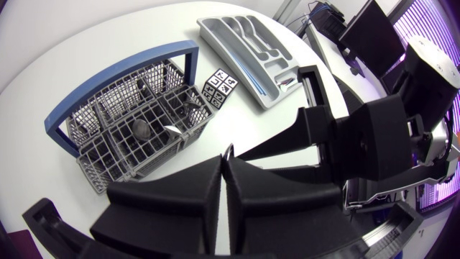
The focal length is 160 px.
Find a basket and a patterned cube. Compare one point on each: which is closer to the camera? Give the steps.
Basket: pixel (141, 90), depth ≈ 23.4 cm
Patterned cube: pixel (221, 83), depth ≈ 36.3 cm
Comparison: 23.4 < 36.3
Closer to the camera: basket
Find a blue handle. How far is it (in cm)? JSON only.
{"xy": [165, 51], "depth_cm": 16.1}
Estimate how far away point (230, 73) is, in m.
0.468
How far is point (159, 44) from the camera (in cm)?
43.6
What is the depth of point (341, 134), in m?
0.100
